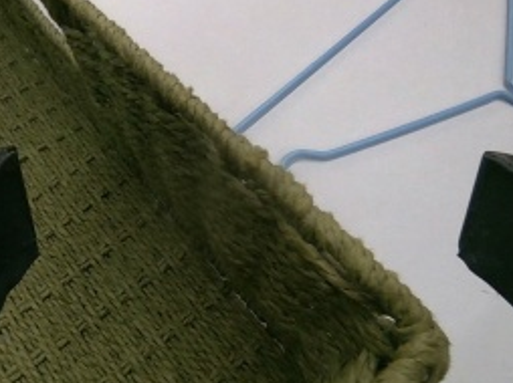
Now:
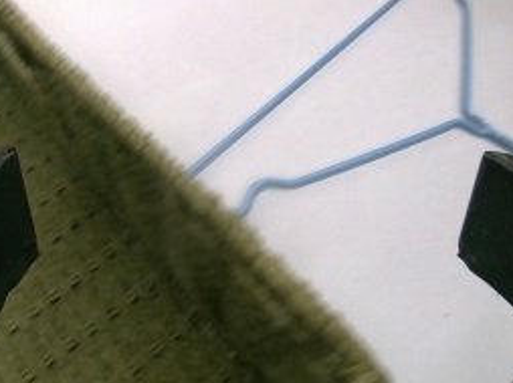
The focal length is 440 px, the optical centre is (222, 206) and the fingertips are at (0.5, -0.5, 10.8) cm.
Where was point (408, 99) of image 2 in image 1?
[448, 70]
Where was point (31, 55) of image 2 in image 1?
[69, 9]
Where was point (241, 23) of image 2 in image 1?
out of view
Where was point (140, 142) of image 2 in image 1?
[184, 94]
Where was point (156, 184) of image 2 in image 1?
[196, 142]
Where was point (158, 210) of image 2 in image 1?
[195, 172]
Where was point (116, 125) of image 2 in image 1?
[159, 78]
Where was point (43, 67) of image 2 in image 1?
[81, 22]
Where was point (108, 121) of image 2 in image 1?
[150, 74]
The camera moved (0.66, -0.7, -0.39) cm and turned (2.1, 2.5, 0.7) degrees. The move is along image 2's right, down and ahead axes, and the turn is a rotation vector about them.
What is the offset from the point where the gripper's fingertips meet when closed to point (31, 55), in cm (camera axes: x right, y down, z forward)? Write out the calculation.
In image 1: (69, 9)
Lens distortion: small
With the camera's turn undone = (69, 9) rotated by (-2.1, -2.5, -0.7) degrees = (47, 27)
Disparity in y = 27 - 55 = -28 px
Pixels from centre = 27 - 206 = -179 px
Depth = (focal length * move down - pixels from centre * move ahead) / disparity = (440 * (-0.7) - (-179) * (-0.39)) / (-28) = (-308 - 69.81) / (-28) = -377.81 / (-28) = 13.5 cm
Right of the camera = (x - centre x) * depth / focal length = (31 - 222) * 13.5 / 440 = -5.9 cm
Down from the camera = (y - centre y) * depth / focal length = (55 - 206) * 13.5 / 440 = -4.6 cm
Offset = (right, down, depth) - fingertips = (-5.9, -4.6, 13.5) - (0.5, -0.5, 10.8) = (-6.4, -4.1, 2.7) cm
Between the fingers? no
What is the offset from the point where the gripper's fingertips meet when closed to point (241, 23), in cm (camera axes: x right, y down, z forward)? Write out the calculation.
In image 1: out of view, so can't triangulate
Depth ~ 33.5 cm
Right of the camera = (x - centre x) * depth / focal length = (241 - 222) * 33.5 / 440 = 1.4 cm
Down from the camera = (y - centre y) * depth / focal length = (23 - 206) * 33.5 / 440 = -13.9 cm
Offset = (right, down, depth) - fingertips = (1.4, -13.9, 33.5) - (0.5, -0.5, 10.8) = (0.9, -13.4, 22.7) cm
Between the fingers? no
